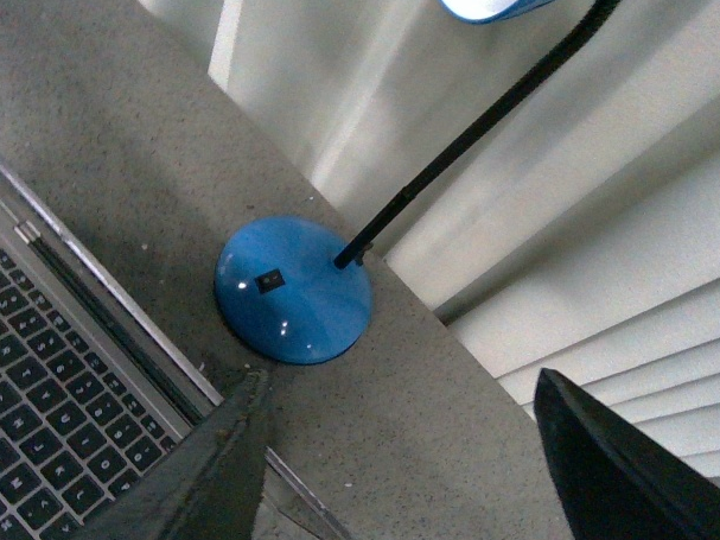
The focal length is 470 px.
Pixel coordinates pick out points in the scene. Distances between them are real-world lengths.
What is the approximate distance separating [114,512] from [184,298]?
32.4 centimetres

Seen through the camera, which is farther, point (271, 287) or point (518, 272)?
point (518, 272)

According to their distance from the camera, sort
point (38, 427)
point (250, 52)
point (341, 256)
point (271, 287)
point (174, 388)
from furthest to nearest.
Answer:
point (250, 52) > point (341, 256) > point (271, 287) > point (174, 388) > point (38, 427)

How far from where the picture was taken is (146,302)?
1.151ft

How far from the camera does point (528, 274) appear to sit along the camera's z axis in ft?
1.33

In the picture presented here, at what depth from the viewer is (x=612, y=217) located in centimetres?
34.6

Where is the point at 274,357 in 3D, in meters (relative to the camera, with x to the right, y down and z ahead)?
(-0.067, 0.069, 0.369)

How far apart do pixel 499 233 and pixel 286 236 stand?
0.18 m

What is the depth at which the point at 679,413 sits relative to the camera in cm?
35.7

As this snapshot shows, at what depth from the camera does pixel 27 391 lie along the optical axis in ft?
0.93

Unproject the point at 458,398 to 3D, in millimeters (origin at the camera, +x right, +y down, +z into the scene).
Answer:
(91, 119, 435)

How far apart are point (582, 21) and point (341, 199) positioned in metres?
0.29

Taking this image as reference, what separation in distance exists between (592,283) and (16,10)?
1.805ft

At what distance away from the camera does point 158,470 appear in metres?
0.07

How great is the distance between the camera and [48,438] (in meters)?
0.28

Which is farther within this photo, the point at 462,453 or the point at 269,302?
the point at 462,453

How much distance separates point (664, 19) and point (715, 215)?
11.3 cm

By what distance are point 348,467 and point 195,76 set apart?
40.9 cm

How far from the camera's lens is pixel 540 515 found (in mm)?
411

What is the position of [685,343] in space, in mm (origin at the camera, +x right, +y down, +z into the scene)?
(221, 50, 318)

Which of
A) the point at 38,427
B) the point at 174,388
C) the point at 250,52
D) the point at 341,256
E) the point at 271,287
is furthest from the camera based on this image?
the point at 250,52

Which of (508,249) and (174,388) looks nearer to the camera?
(174,388)

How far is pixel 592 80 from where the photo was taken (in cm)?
27.8
